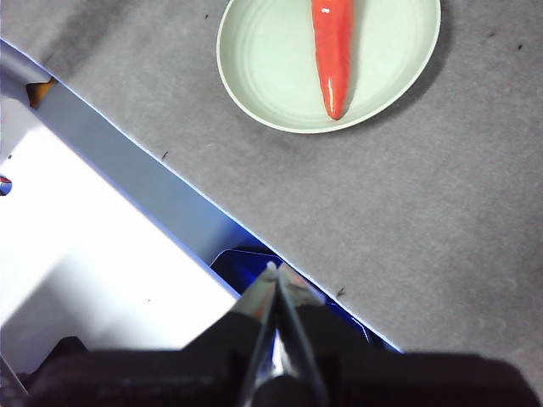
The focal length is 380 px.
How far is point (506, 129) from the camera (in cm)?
29.9
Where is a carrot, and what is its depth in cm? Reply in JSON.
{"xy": [332, 52], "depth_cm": 32.5}
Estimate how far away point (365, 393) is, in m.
0.05
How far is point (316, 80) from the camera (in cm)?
35.5
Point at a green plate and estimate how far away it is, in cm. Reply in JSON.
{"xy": [272, 68], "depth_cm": 37.2}
